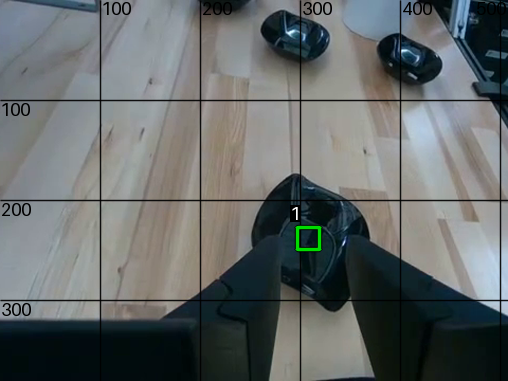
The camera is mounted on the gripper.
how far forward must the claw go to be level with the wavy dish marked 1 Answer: Roughly 11.2cm ahead of the tips.
